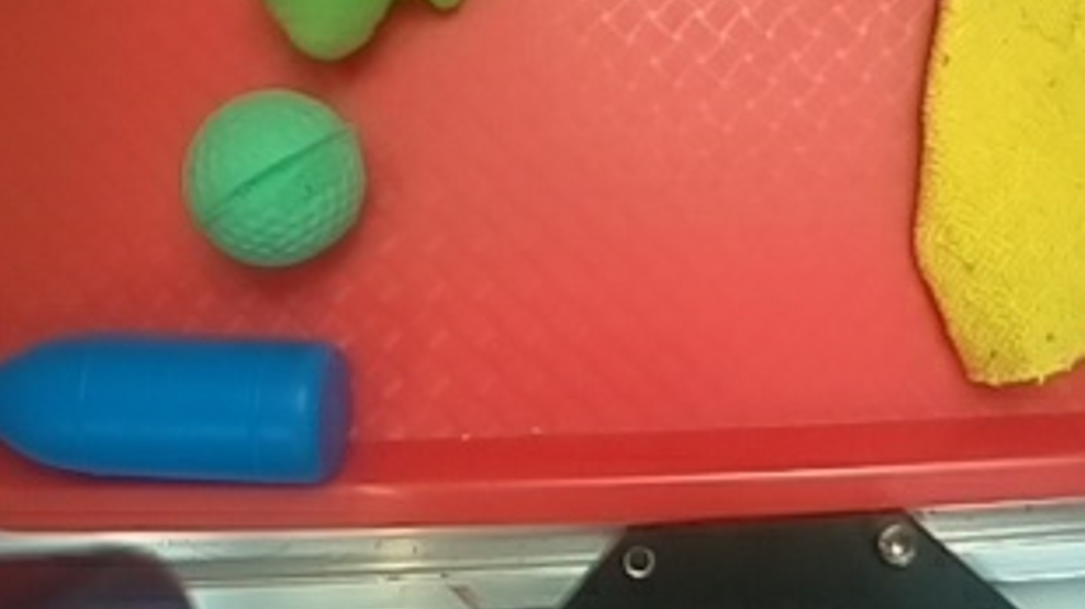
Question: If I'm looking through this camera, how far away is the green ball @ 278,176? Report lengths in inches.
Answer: 9.8 in

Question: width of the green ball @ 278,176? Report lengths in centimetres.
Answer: 3.8 cm

